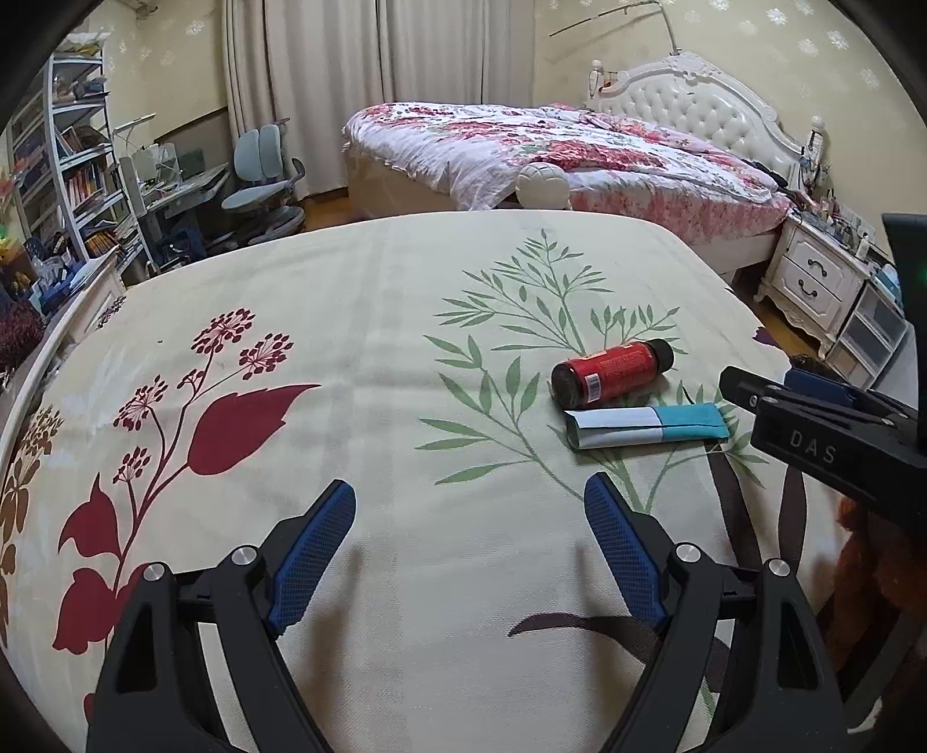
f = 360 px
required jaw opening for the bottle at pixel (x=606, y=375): 22 millimeters.
